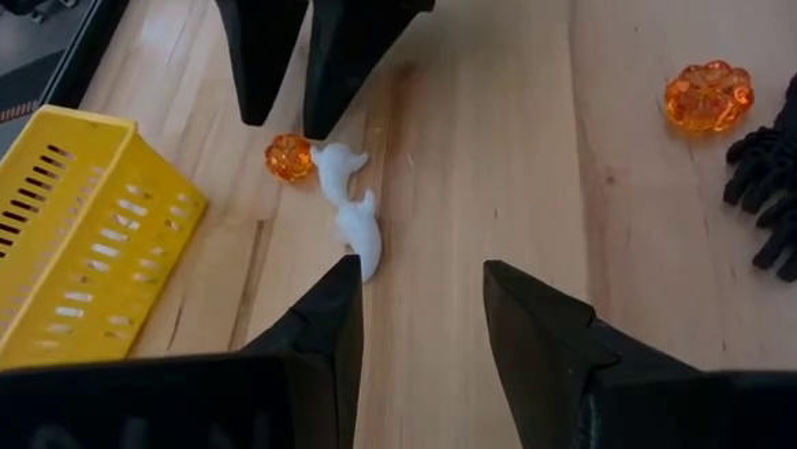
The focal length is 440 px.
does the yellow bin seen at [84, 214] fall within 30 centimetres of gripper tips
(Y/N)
Y
